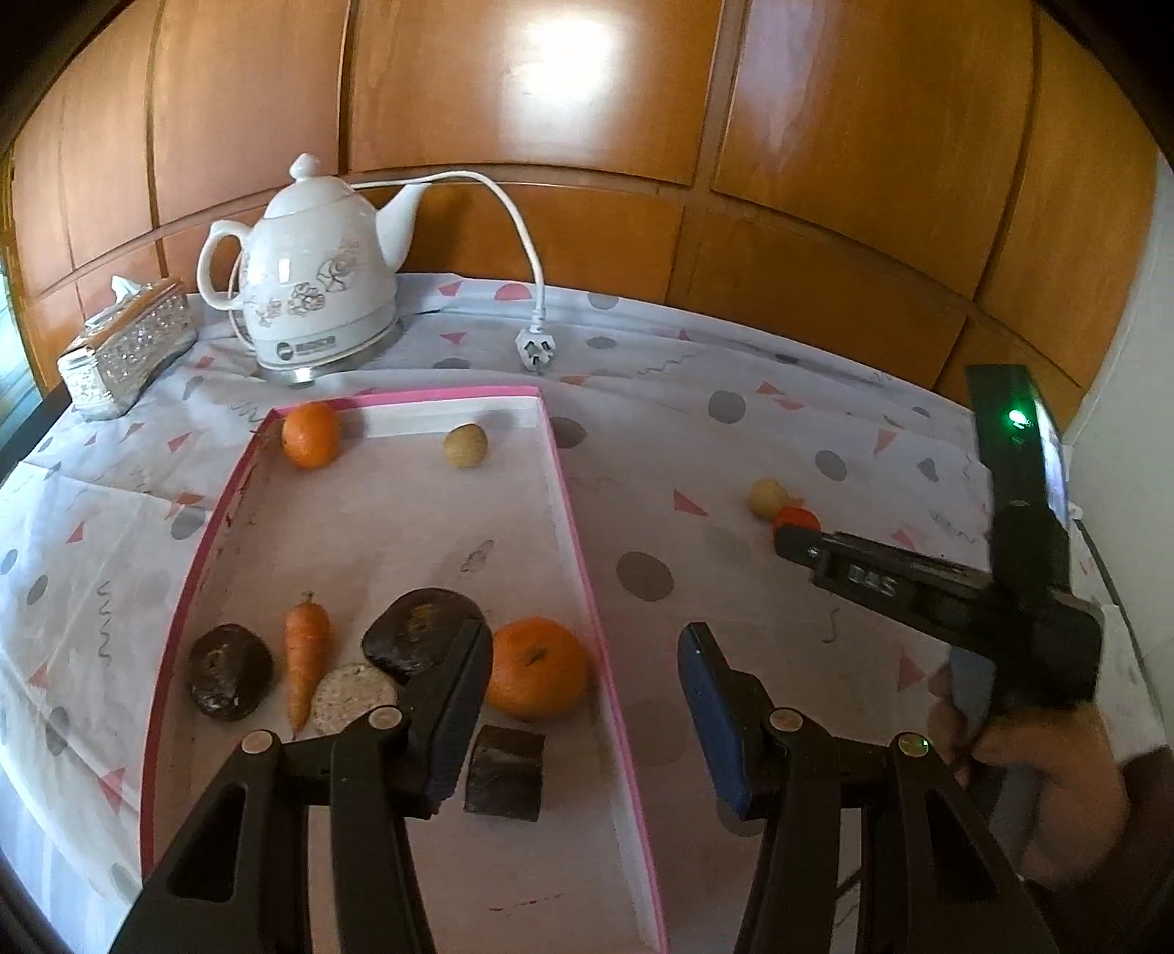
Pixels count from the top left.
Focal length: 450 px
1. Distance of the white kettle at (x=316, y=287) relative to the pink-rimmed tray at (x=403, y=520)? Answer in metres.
0.22 m
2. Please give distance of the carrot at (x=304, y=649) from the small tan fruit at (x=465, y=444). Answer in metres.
0.14 m
